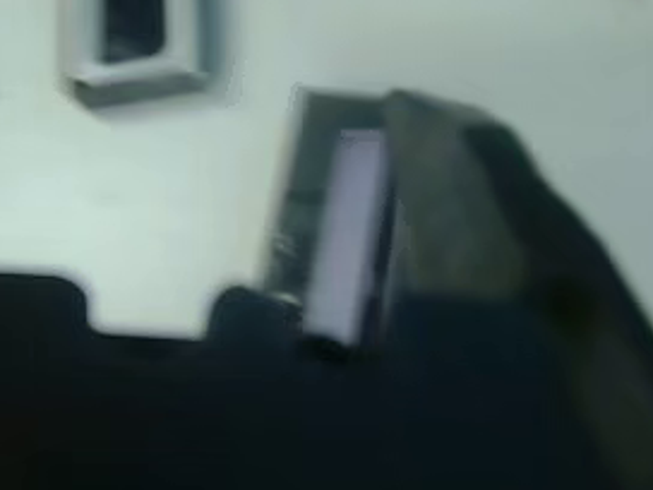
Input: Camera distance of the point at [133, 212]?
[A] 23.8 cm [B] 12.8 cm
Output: A
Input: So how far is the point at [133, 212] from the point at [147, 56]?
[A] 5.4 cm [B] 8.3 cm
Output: A
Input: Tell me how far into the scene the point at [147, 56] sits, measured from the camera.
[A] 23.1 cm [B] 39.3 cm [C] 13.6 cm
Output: A
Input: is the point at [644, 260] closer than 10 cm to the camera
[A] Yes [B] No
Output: B
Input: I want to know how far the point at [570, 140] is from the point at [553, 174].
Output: 1.2 cm
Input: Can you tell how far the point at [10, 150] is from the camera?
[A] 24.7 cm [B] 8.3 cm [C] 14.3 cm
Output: A
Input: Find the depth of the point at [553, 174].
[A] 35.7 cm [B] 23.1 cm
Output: B
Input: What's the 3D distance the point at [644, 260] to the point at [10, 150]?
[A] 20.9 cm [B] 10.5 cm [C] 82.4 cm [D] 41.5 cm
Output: A
